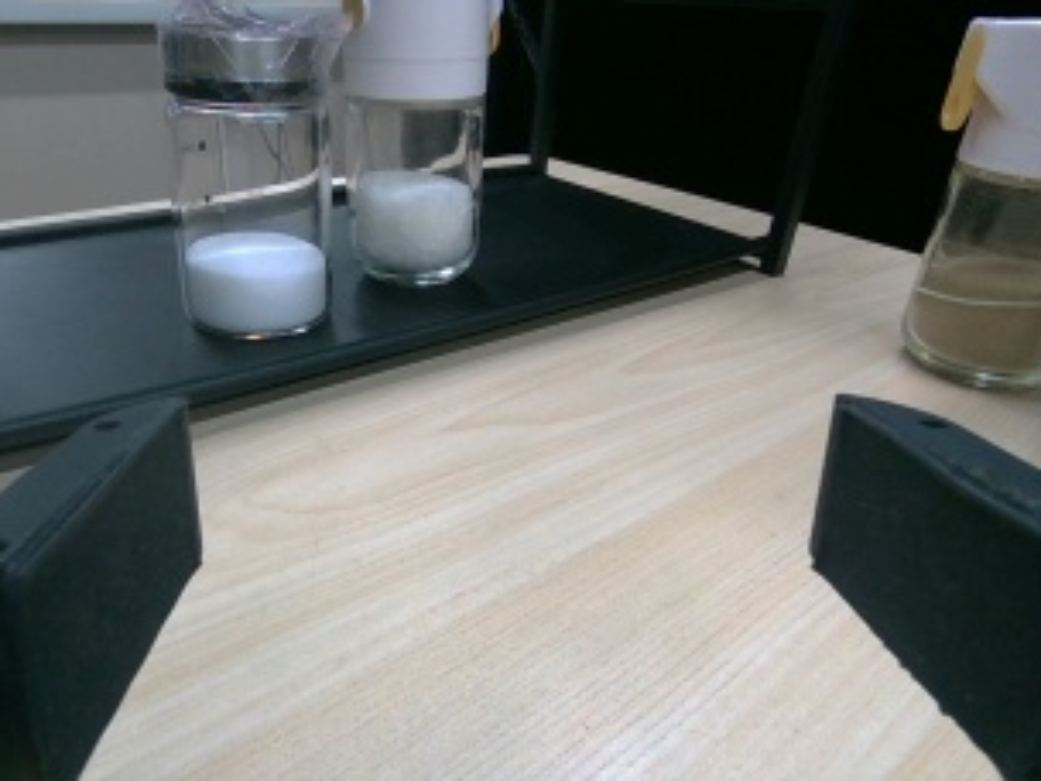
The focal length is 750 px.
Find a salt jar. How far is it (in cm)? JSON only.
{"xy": [244, 59], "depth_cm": 23.6}
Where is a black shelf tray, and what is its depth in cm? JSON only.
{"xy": [59, 337], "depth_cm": 27.6}
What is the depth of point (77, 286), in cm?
32.1
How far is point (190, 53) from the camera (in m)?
0.237
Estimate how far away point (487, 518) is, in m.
0.208
